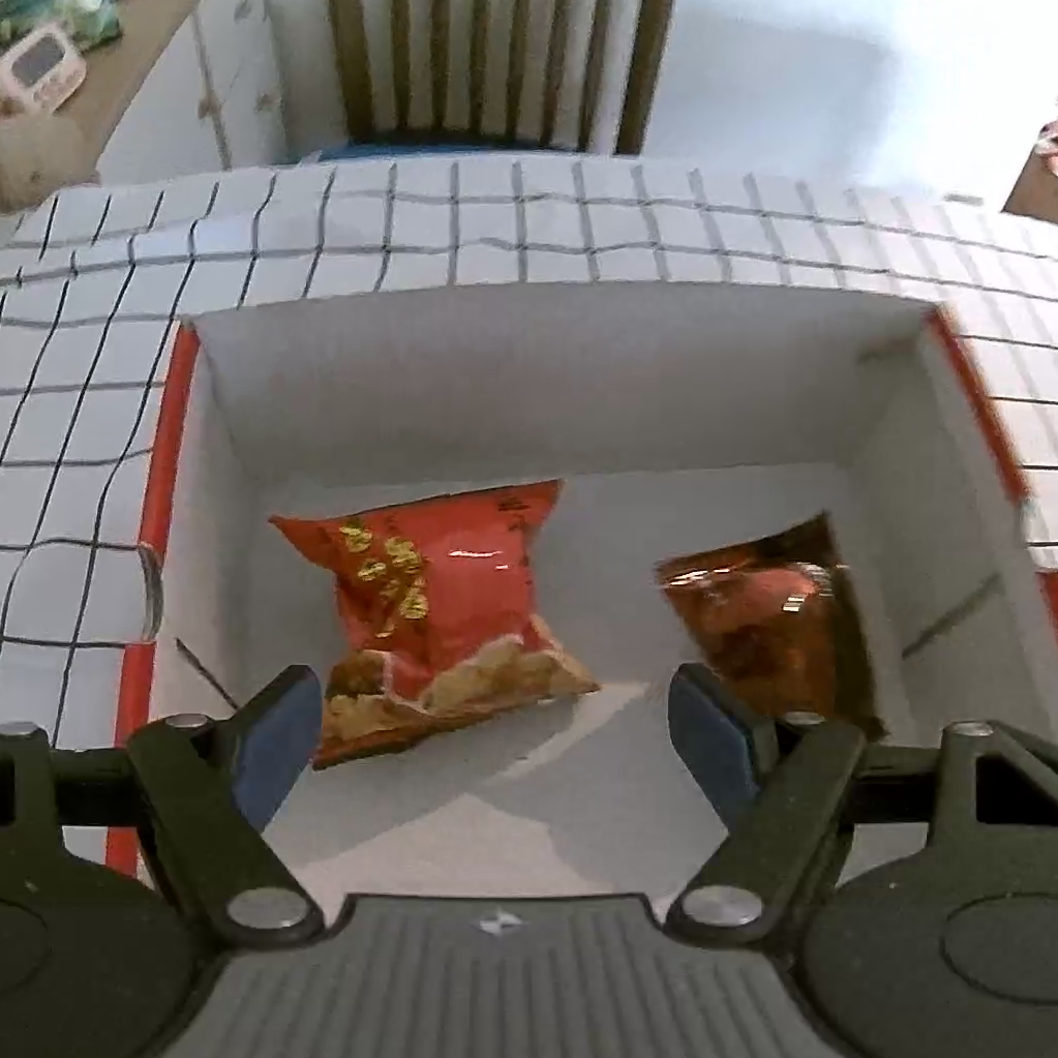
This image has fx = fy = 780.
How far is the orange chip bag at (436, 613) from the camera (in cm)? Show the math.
Actual size ≈ 7.1 cm
Edge pixels: (416, 502), (457, 727)
Size in the image = √((457 − 416)² + (727 − 502)²) = 229 px
Distance from the camera = focal length × actual size / size in the image = 780 × 7.1 / 229 = 24.2 cm
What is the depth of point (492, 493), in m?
0.248
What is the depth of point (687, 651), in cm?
28.0
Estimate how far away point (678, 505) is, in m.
0.312
